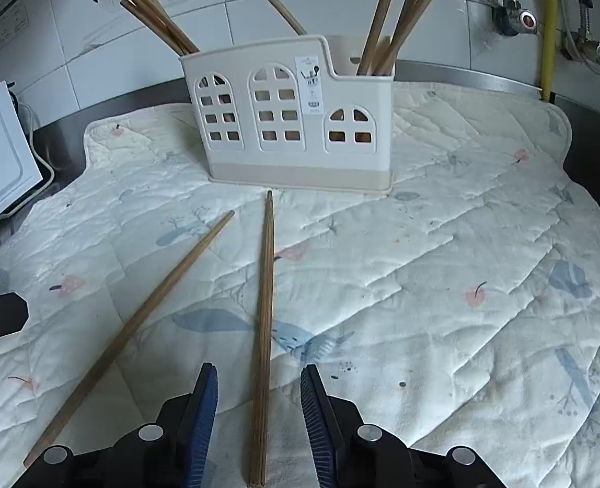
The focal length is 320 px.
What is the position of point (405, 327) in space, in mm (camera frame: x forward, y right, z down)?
(161, 57, 42)

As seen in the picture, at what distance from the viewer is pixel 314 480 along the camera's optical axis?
0.100 metres

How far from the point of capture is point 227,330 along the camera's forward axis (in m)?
0.167

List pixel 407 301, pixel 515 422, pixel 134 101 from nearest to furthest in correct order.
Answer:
pixel 515 422 → pixel 407 301 → pixel 134 101

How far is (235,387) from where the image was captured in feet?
0.454

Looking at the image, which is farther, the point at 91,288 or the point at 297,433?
the point at 91,288

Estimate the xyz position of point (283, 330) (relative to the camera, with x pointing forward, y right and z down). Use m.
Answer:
(0.165, -0.009, 0.046)

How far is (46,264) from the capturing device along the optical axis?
241 millimetres

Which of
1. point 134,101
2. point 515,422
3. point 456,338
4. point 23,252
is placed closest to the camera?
point 515,422

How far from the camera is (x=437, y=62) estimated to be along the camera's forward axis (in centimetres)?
36.6

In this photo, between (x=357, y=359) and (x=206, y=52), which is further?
(x=206, y=52)

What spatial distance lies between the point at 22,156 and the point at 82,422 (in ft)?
1.921

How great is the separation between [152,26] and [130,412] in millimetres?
316

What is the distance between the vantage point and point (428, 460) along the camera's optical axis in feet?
0.223

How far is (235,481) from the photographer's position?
100mm

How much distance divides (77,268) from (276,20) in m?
0.397

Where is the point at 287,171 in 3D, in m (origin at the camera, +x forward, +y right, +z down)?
(0.298, -0.010, -0.068)

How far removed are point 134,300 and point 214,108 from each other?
19.6cm

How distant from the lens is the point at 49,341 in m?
0.163

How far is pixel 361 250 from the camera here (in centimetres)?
21.7

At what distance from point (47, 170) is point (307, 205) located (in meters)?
0.605

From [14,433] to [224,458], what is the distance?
0.135 m

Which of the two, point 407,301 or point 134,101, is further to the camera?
point 134,101
